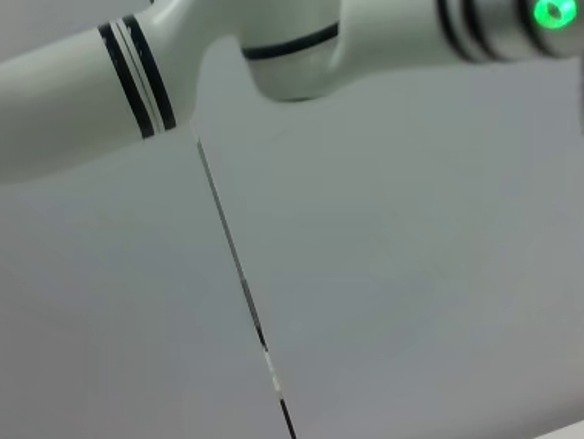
In this image, the depth of the grey panelled wall at <426, 311> is roughly 0.830 meters.
From where the picture was taken, point <26, 388> is about 0.785 meters away.
The distance between the camera and point <28, 193> comes out to 0.780 meters.
Point <570, 259> sits 0.845 meters from the camera.
Seen from the camera, point <271, 336> lies at a depth of 0.813 meters.
The depth of point <205, 191> is 0.801 meters.
